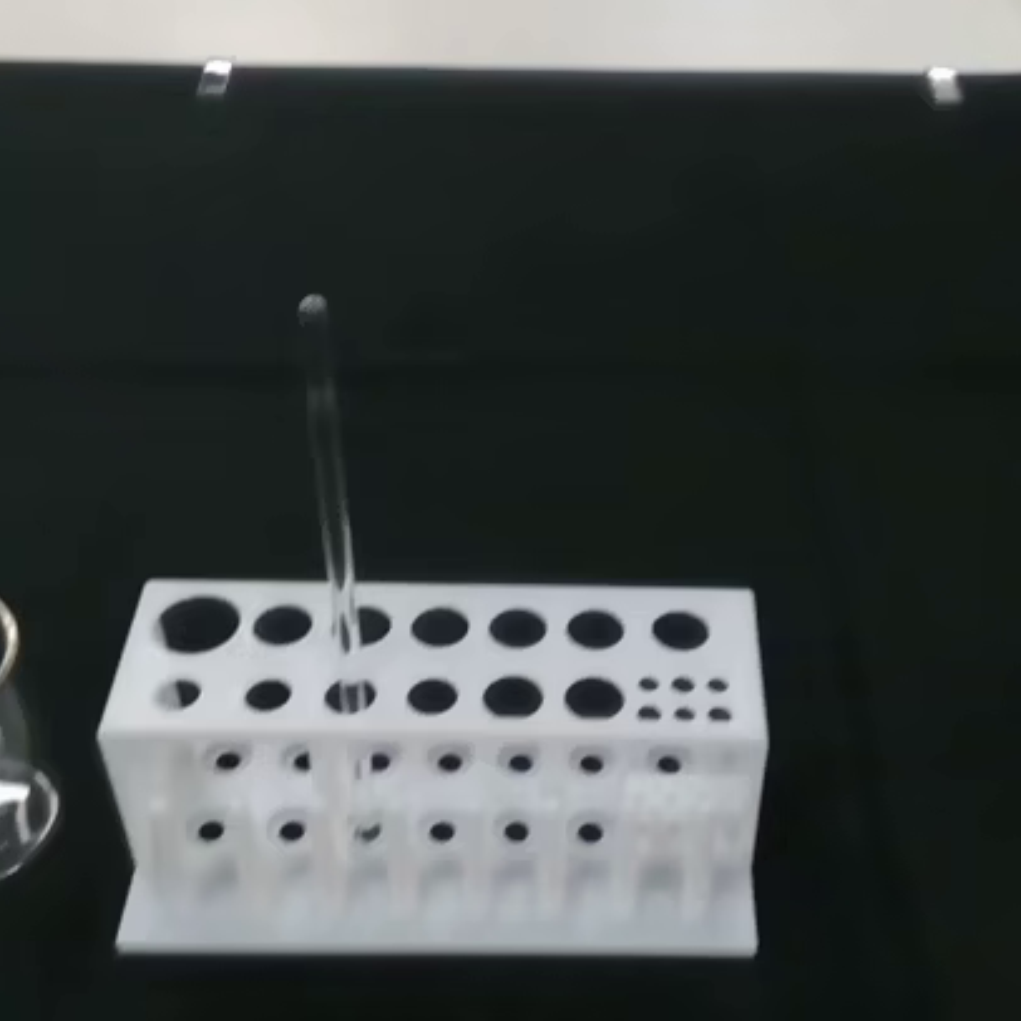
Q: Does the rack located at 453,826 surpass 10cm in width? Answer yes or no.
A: Yes
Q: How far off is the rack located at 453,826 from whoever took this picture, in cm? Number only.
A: 59.2
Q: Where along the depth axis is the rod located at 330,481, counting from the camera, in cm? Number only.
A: 49.8
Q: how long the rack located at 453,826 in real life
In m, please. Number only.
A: 0.228
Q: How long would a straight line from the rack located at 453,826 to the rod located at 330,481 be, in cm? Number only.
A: 16.8
